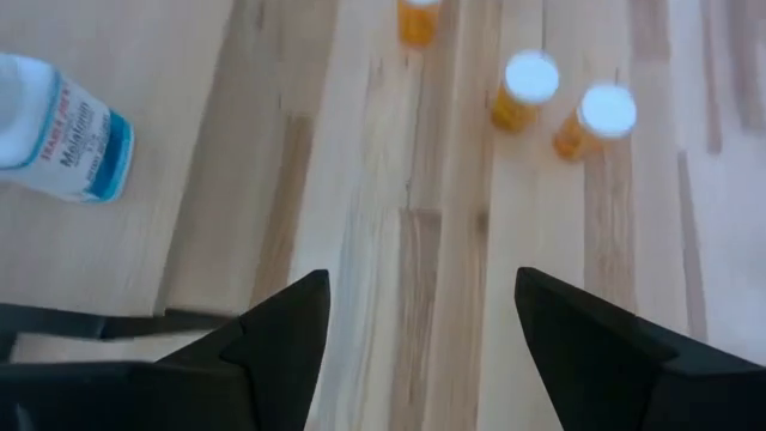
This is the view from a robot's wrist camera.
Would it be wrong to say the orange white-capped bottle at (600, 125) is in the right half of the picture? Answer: no
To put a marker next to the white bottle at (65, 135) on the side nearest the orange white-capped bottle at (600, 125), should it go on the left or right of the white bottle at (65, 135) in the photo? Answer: right
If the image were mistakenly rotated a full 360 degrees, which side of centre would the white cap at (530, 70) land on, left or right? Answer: right
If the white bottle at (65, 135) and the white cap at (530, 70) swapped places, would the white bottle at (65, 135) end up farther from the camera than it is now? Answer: yes
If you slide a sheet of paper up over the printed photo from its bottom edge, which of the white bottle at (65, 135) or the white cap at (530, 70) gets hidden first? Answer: the white bottle
